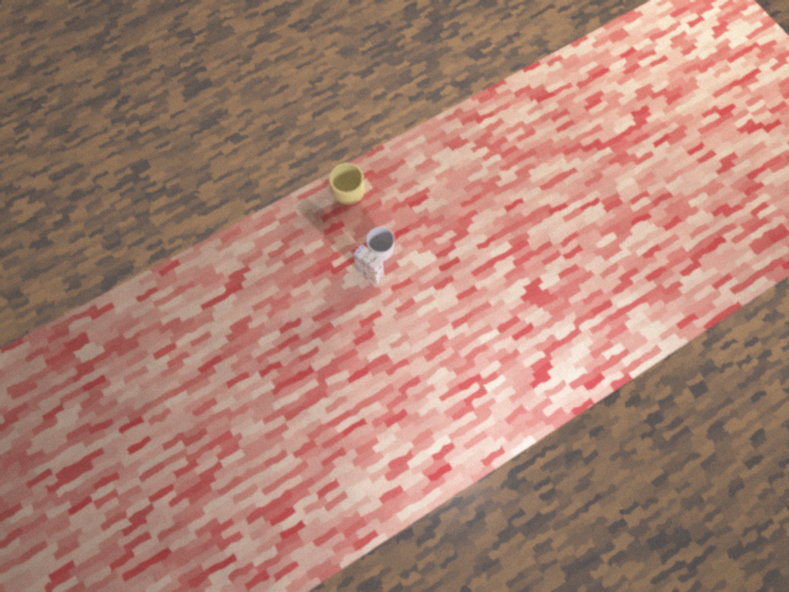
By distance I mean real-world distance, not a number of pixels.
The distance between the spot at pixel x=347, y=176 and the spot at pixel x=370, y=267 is 22cm.
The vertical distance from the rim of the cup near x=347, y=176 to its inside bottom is 4cm.
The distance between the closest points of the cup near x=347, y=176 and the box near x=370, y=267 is 11cm.
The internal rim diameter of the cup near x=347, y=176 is 5cm.
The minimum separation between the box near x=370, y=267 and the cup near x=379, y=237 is 1cm.
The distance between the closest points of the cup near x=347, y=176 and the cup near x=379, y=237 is 8cm.
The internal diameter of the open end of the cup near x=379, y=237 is 4cm.
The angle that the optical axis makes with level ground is 74 degrees.
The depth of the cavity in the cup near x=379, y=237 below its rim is 5cm.
